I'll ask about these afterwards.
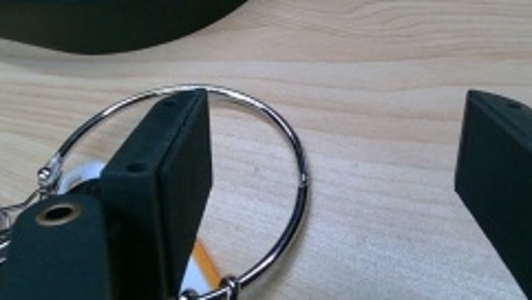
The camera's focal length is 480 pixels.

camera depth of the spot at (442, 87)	172 mm
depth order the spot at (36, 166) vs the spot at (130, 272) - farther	the spot at (36, 166)
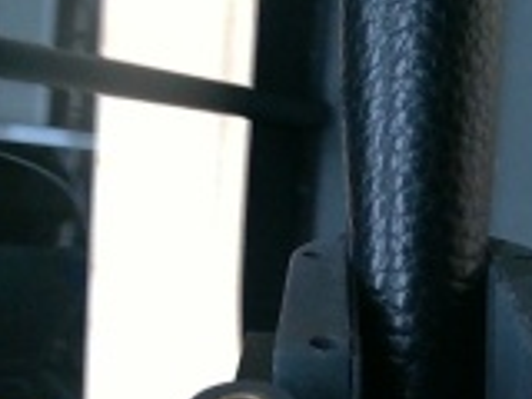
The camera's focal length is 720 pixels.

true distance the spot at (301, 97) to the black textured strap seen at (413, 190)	205 mm
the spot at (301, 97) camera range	291 mm
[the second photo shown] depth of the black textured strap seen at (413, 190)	90 mm
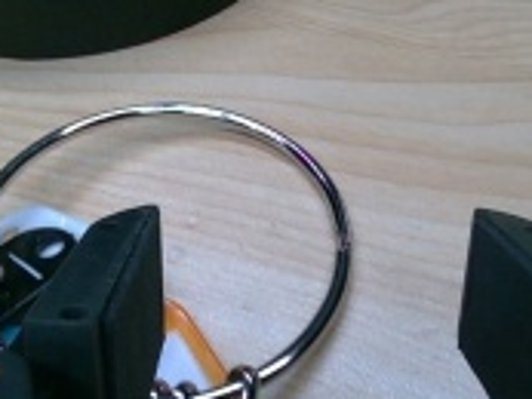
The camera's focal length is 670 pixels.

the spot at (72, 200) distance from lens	170 mm
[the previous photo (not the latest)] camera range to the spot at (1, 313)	1674 mm
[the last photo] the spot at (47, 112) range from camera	194 mm
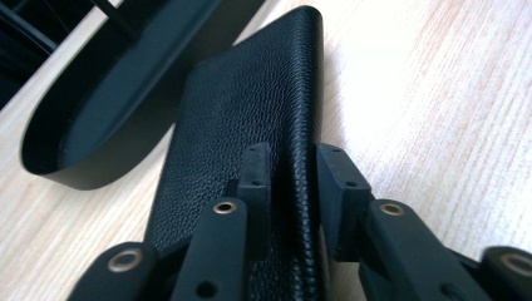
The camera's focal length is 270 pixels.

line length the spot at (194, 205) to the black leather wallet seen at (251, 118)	46 mm
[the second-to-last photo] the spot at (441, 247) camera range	149 mm
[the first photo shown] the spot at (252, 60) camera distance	199 mm
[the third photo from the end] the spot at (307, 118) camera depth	289 mm
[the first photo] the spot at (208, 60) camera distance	204 mm
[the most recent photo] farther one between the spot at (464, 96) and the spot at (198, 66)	the spot at (198, 66)
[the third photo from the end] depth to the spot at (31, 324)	1714 mm
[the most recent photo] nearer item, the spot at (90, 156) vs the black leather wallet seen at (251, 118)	the black leather wallet seen at (251, 118)
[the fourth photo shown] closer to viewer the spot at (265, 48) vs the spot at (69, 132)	the spot at (265, 48)
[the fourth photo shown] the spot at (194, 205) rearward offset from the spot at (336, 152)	21 mm
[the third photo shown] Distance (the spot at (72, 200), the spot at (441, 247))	91 mm
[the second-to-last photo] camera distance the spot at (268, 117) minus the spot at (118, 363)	106 mm
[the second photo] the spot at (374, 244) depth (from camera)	92 mm
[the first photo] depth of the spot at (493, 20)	188 mm
